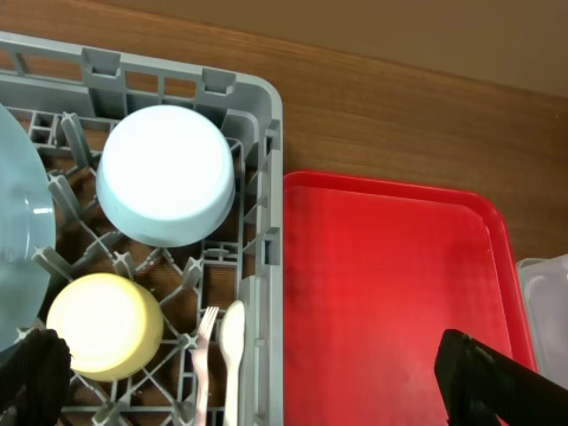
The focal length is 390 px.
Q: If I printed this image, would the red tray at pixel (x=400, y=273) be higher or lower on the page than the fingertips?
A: higher
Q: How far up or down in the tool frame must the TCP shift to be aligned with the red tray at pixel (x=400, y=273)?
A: 16.5 centimetres down
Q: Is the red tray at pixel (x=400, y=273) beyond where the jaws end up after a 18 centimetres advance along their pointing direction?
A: yes
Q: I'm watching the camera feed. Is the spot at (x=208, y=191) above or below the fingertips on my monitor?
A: above
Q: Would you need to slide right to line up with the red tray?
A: yes
